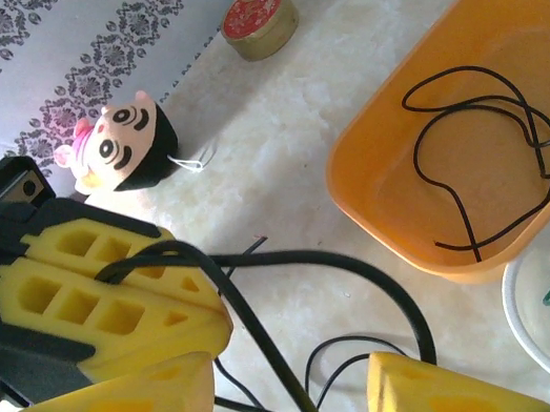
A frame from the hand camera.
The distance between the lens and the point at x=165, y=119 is 0.525 m.
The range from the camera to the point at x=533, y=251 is 0.268 m.
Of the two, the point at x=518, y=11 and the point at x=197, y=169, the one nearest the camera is the point at x=518, y=11.
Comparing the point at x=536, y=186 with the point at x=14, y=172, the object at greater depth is the point at x=536, y=186.
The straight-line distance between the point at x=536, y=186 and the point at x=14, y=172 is 0.322 m.
